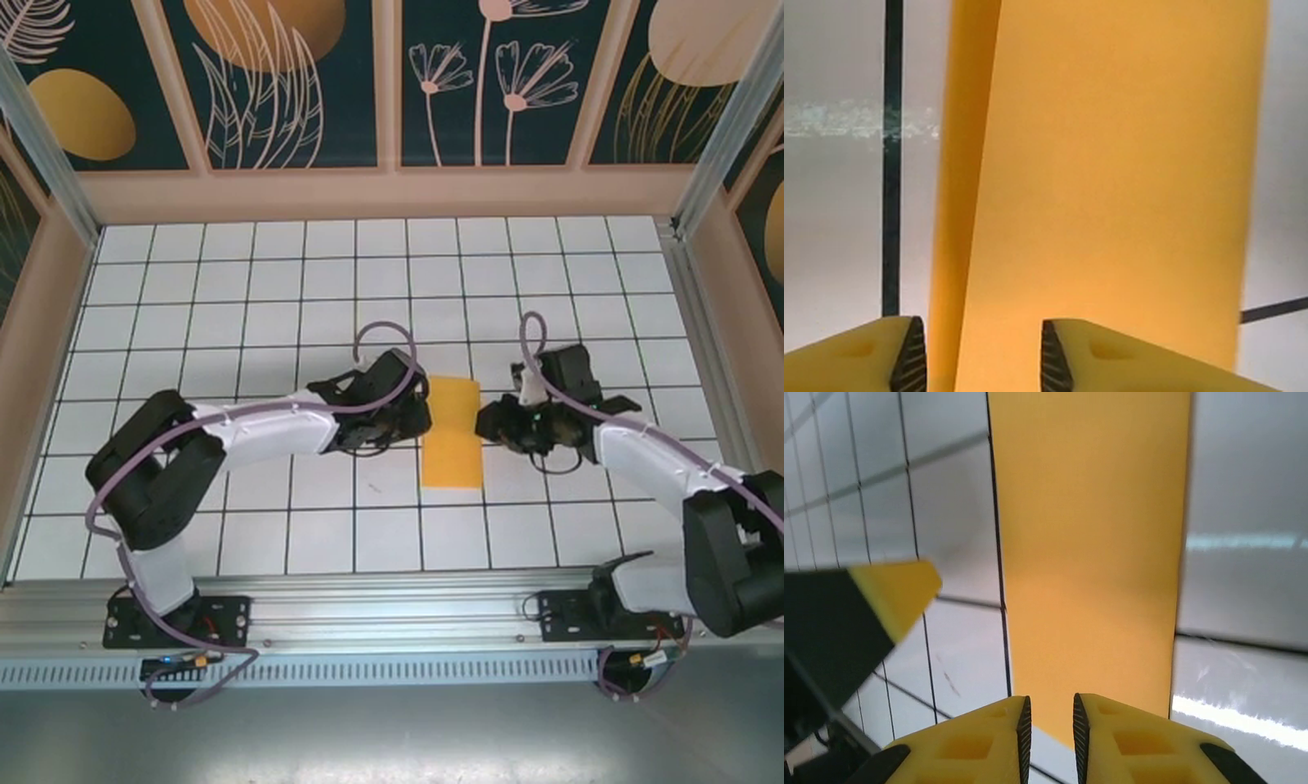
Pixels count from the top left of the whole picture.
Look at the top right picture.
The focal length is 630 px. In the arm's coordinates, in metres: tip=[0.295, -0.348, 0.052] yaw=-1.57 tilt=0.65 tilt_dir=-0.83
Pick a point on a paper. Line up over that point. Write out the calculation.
Paper: pixel (1120, 132)
Where the gripper would land: (882, 274)
Error right in the image ≈ 0.063 m
Error up in the image ≈ 0.028 m
Image right, in the arm's axes = (cos(yaw), sin(yaw)) = (cos(-1.57), sin(-1.57)) = (0.001, -1.000)
Image up, in the arm's axes = (-sin(yaw), cos(yaw)) = (1.000, 0.001)
Move = error right · image right + error up · image up = 0.063 · (0.001, -1.000) + 0.028 · (1.000, 0.001) = (0.028, -0.063) m
New position = tip + move = (0.295, -0.348) + (0.028, -0.063) = (0.323, -0.411) m
Distance to move = √(0.028² + (-0.063)²) = 0.069 m
Already lined up (within 0.02 m)? 0.069 ≥ 0.02, so no
